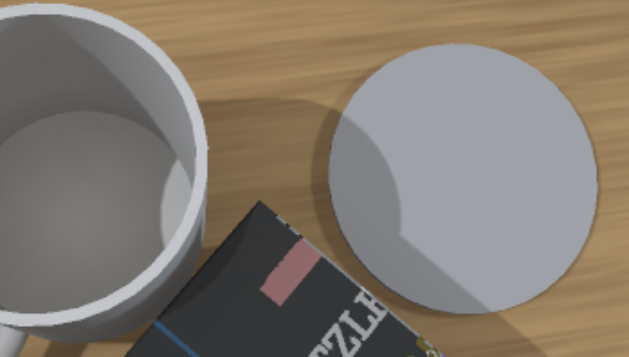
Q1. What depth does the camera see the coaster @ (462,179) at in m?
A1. Depth: 0.395m.

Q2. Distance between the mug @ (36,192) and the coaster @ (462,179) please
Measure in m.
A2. It's about 0.151m.

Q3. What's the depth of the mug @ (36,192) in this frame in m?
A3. Its depth is about 0.378m.

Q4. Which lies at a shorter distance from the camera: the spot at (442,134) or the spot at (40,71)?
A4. Should be the spot at (40,71).

